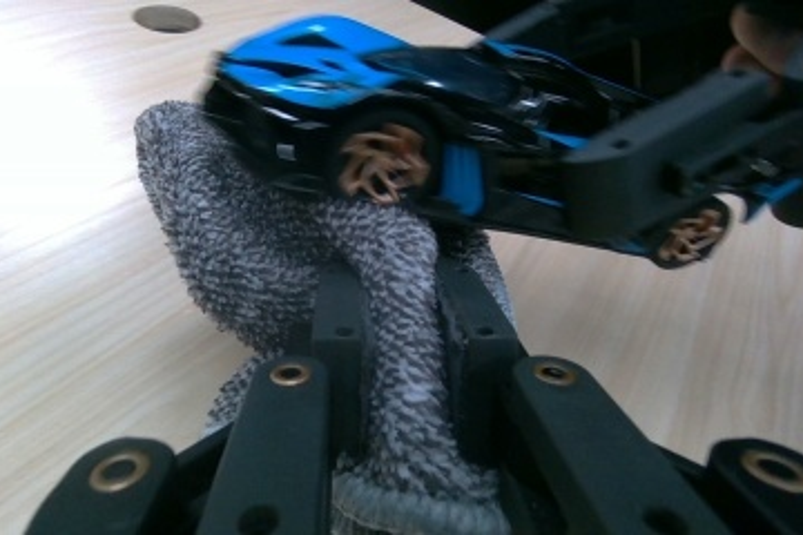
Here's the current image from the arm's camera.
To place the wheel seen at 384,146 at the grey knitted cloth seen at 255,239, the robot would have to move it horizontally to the left in the image.
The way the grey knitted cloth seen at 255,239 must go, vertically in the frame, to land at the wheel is up.
